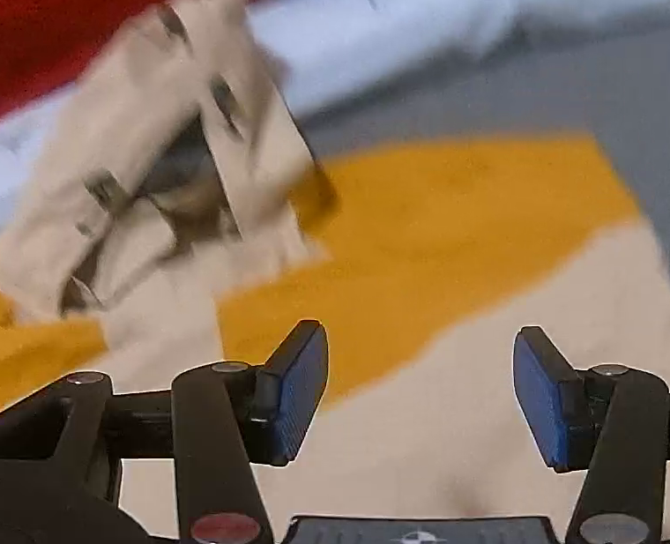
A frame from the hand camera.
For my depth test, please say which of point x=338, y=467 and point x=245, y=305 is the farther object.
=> Point x=245, y=305.
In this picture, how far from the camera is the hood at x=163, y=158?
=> Approx. 47.6 cm.
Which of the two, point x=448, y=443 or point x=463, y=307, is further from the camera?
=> Point x=463, y=307.
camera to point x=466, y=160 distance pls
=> Approx. 42.1 cm.
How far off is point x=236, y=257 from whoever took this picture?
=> Approx. 41.1 cm.
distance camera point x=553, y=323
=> Approx. 32.1 cm.
